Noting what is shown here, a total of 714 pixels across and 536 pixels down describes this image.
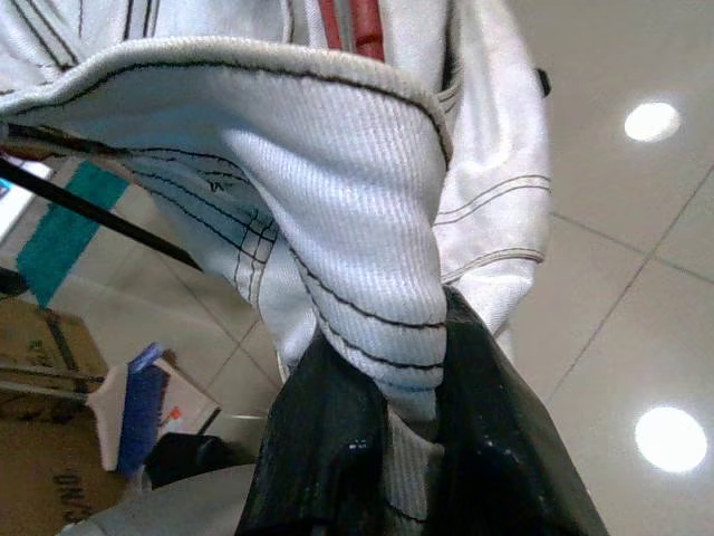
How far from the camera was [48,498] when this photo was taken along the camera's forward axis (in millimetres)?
799

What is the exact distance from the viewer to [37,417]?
94.5 centimetres

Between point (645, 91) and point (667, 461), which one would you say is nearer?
point (667, 461)

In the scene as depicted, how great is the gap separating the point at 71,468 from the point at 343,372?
3.511 feet

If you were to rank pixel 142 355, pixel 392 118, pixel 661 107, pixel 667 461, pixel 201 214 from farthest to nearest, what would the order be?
pixel 142 355
pixel 661 107
pixel 667 461
pixel 201 214
pixel 392 118

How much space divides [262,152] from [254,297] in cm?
5.9

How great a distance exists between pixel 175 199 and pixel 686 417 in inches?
29.19

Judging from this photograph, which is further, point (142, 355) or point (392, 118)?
point (142, 355)

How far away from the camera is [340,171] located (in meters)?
0.057

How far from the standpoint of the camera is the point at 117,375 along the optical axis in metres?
0.953

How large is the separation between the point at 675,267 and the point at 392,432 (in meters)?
0.784

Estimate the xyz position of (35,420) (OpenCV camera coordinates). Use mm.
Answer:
(-669, 324, 939)

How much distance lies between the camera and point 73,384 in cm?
102.9

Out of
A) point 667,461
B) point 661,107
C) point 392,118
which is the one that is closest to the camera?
point 392,118

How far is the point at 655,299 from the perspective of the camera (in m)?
0.678

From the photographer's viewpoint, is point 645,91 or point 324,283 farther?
point 645,91

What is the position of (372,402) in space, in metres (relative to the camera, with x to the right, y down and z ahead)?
(0.002, 0.017, 0.057)

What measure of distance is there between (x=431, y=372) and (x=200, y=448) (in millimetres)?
872

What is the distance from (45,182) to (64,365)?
56.5 centimetres

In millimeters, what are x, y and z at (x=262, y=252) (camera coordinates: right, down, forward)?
(-23, -3, 110)

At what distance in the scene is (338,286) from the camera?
6.0 centimetres

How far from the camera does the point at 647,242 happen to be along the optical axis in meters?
0.709

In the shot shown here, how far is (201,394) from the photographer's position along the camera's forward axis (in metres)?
1.015
